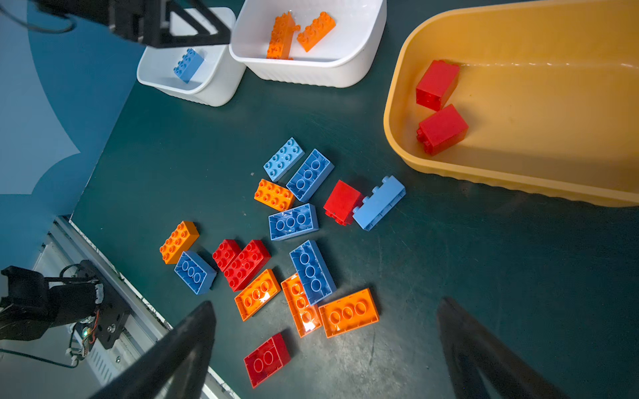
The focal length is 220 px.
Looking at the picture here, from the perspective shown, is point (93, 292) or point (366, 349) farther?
point (93, 292)

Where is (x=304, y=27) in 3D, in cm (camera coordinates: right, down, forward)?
(-2.4, -27.5, 40.1)

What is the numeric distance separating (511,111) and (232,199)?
39.6 centimetres

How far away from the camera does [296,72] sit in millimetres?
342

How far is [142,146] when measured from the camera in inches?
20.27

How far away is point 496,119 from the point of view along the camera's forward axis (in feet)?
0.844

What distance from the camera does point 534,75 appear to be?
0.252 m

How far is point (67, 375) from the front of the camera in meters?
0.427

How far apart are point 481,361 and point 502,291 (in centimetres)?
20.7

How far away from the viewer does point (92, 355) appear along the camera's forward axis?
41.3cm

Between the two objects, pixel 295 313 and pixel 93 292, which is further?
pixel 93 292

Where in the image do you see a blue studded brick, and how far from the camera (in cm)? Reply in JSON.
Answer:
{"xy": [188, 64], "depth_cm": 48.0}

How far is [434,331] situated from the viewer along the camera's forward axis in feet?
0.768

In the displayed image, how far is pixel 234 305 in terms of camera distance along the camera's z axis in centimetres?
33.0

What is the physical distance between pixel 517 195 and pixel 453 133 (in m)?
0.089

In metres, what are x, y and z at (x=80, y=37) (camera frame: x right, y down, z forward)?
(-0.536, -0.323, 0.503)

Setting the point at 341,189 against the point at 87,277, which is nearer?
the point at 341,189

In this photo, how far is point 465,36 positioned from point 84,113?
79.4 cm
